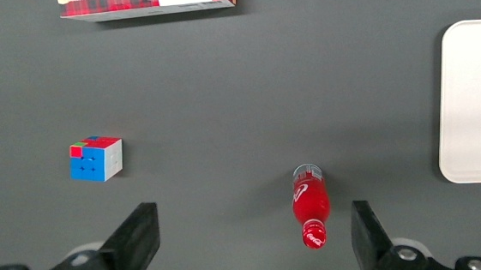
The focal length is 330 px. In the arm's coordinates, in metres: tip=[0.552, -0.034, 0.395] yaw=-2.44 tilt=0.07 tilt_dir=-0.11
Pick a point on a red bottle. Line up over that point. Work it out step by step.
Red bottle: pixel (310, 205)
Going straight down, the gripper lands at: (279, 100)
Offset right in the picture ~ 0.044 m
Offset up in the picture ~ -0.124 m
Picture right, in the arm's axes = (cos(yaw), sin(yaw)) = (cos(-2.44), sin(-2.44)) = (-0.764, -0.645)
Picture up, in the arm's axes = (-sin(yaw), cos(yaw)) = (0.645, -0.764)
Move = offset right * picture right + offset up * picture up = 0.044 * (-0.764, -0.645) + (-0.124) * (0.645, -0.764) = (-0.114, 0.066) m
Target = tip + move = (0.552, -0.034) + (-0.114, 0.066) = (0.438, 0.032) m
Length of the move = sqrt((-0.114)**2 + 0.066**2) = 0.132 m
Already lined up (within 0.02 m)? 0.132 >= 0.02, so no
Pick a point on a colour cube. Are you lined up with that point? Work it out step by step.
Colour cube: pixel (95, 159)
Going straight down, the gripper lands at: (279, 100)
Offset right in the picture ~ -0.285 m
Offset up in the picture ~ -0.085 m
Picture right, in the arm's axes = (cos(yaw), sin(yaw)) = (cos(-2.44), sin(-2.44)) = (-0.764, -0.645)
Picture up, in the arm's axes = (-sin(yaw), cos(yaw)) = (0.645, -0.764)
Move = offset right * picture right + offset up * picture up = -0.285 * (-0.764, -0.645) + (-0.085) * (0.645, -0.764) = (0.163, 0.249) m
Target = tip + move = (0.552, -0.034) + (0.163, 0.249) = (0.715, 0.215) m
Length of the move = sqrt(0.163**2 + 0.249**2) = 0.298 m
Lined up (within 0.02 m)? 0.298 >= 0.02, so no
